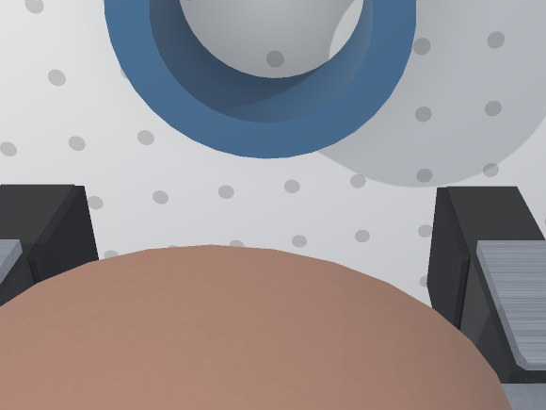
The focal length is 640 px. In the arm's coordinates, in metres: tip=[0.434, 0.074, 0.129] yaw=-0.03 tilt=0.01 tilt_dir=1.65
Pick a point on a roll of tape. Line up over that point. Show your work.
Roll of tape: pixel (233, 94)
Spot straight below the gripper: (295, 13)
Offset right in the picture ≈ -0.023 m
Offset up in the picture ≈ -0.026 m
Picture right, in the arm's axes = (cos(yaw), sin(yaw)) = (cos(-0.03), sin(-0.03)) = (1.000, -0.030)
Picture up, in the arm's axes = (-sin(yaw), cos(yaw)) = (0.030, 1.000)
Move = offset right × picture right + offset up × picture up = -0.023 × (1.000, -0.030) + (-0.026) × (0.030, 1.000) = (-0.024, -0.025) m
Target = tip + move = (0.434, 0.074) + (-0.024, -0.025) = (0.410, 0.049) m
Distance to move = √((-0.024)² + (-0.025)²) = 0.035 m
Lined up before moving (within 0.02 m)? 0.035 ≥ 0.02, so no
